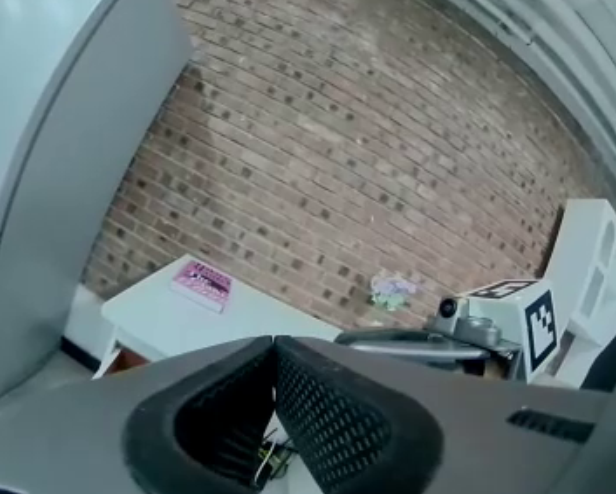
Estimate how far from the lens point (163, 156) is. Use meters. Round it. approx. 0.98 m
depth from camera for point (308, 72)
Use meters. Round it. approx. 1.04 m
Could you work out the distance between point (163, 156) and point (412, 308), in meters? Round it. approx. 1.38 m
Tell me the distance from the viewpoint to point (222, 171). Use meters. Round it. approx. 1.04 m
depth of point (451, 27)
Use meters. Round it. approx. 1.13 m
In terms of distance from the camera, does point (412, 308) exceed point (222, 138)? yes
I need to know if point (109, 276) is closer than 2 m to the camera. yes
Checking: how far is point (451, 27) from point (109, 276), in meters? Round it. approx. 2.25 m
